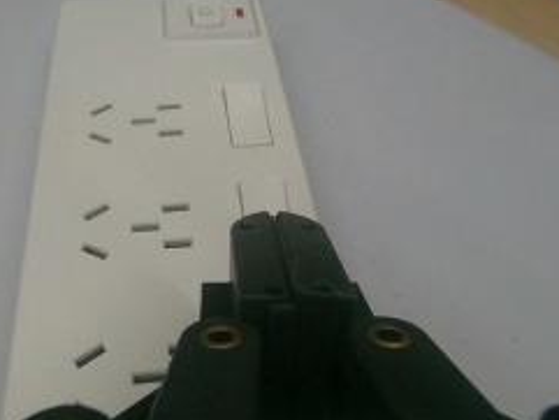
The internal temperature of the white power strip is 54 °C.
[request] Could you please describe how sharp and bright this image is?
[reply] Slightly blurry and rather dim
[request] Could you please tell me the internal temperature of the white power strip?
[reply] 54 °C
[request] How do point (x=154, y=73) and the strip seen at (x=133, y=163) compare, which is closer to the camera?
[reply] the strip seen at (x=133, y=163)
[request] Compare the depth of point (x=381, y=305) and point (x=342, y=80); which is closer to the camera?
[reply] point (x=381, y=305)
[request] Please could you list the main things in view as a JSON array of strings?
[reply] ["white power strip", "black gripper", "pale grey surface", "light brown area in the corner"]
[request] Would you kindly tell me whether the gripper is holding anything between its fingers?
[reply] Nothing; its fingers are closed
[request] Give me the range from the camera to point (x=448, y=15). I need it in cm. No need to be exact.
[reply] 28 cm
[request] Let me know the depth of point (x=388, y=270). I need it in cm. No need to be exact.
[reply] 17 cm
